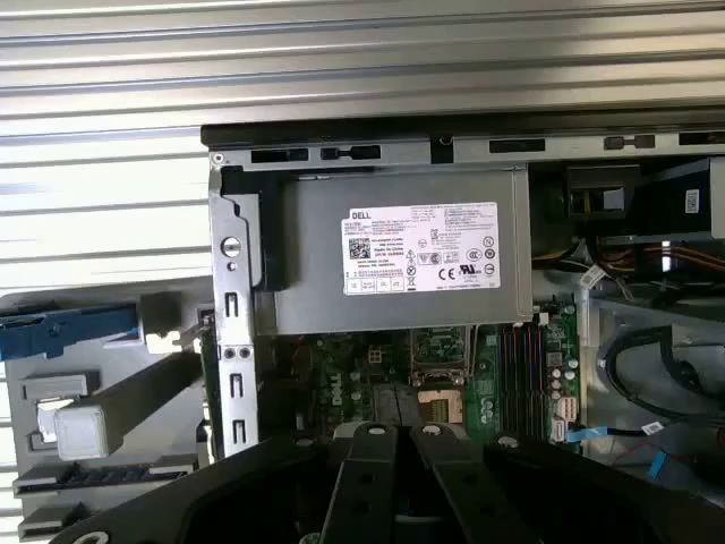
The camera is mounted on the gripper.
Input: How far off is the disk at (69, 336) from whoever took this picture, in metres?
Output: 0.26 metres from the camera.
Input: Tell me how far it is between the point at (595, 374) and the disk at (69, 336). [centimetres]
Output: Around 39 centimetres, point to point.
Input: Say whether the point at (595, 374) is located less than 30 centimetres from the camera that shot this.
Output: no
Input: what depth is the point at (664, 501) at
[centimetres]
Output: Roughly 9 centimetres from the viewpoint.
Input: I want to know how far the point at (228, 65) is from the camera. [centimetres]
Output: Looks like 37 centimetres.
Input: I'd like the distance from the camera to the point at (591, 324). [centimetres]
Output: The depth is 37 centimetres.
